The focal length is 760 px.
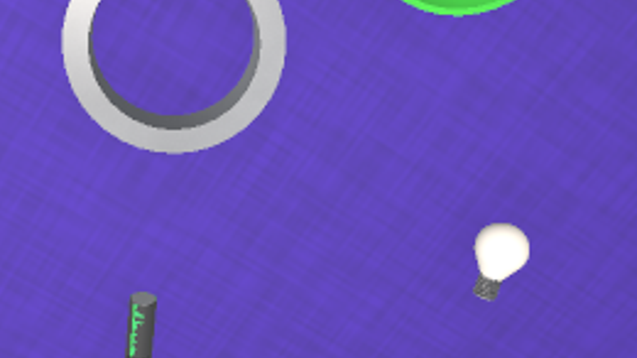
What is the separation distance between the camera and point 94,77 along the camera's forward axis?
324 millimetres

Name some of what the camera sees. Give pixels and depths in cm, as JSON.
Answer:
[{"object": "battery", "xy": [140, 339], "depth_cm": 38.5}, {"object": "bulb", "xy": [498, 256], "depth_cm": 39.6}]

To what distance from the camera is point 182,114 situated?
1.189 ft

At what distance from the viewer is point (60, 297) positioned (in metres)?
0.383

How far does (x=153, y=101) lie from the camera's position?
14.07 inches

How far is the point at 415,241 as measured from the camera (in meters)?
0.412

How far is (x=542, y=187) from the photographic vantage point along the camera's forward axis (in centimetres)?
41.5
